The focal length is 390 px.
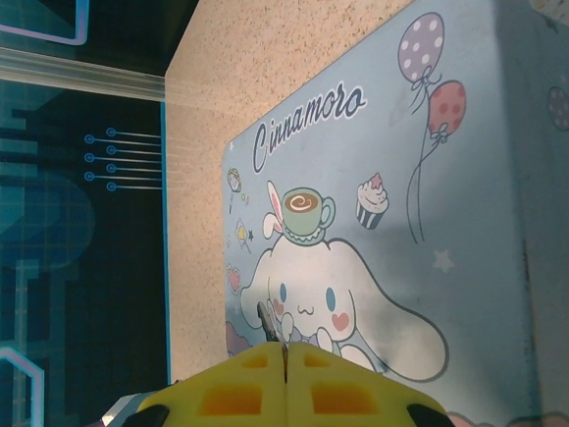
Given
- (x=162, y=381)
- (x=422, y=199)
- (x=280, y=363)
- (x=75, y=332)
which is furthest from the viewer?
(x=162, y=381)

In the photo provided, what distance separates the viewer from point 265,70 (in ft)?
1.164

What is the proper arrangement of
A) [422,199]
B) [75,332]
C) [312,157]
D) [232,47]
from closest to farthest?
1. [422,199]
2. [312,157]
3. [232,47]
4. [75,332]

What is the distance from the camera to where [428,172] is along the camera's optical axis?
98 mm

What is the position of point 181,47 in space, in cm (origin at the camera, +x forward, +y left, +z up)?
(63.4, 17.0, 27.4)

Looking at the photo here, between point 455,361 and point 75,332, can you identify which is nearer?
point 455,361

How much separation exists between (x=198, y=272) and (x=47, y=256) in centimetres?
33.9

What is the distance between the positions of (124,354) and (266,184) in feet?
2.205

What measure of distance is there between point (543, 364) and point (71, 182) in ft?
2.584

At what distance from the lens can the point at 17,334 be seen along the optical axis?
63.8 centimetres

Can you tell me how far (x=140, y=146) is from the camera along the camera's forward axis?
787mm

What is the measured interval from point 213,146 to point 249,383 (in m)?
0.435

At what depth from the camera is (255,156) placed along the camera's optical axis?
18.7 cm

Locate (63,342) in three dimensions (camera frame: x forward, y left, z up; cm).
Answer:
(66.8, 39.3, -22.8)

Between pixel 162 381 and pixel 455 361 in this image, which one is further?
pixel 162 381

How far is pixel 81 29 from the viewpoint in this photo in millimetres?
634

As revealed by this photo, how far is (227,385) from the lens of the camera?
7.1cm

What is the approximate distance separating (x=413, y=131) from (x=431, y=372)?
62 millimetres

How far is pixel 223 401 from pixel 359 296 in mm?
61

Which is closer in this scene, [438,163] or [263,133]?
[438,163]

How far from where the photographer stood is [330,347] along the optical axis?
13.4cm

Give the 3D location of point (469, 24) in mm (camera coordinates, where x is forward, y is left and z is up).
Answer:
(89, -43, 44)

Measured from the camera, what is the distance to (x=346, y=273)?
0.413 feet
